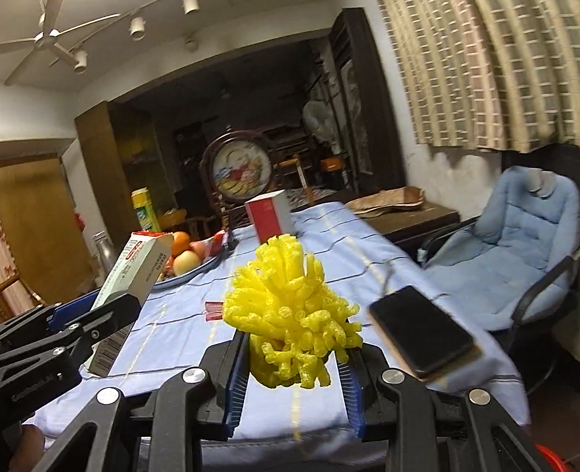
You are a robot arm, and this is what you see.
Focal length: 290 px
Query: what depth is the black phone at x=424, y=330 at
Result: Roughly 30.3 cm
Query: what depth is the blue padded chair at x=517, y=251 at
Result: Roughly 82.0 cm
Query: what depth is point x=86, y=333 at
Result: Roughly 12.7 cm
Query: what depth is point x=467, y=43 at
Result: Roughly 73.5 cm
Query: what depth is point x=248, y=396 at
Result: Roughly 30.6 cm
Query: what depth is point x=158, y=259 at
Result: Roughly 18.9 cm
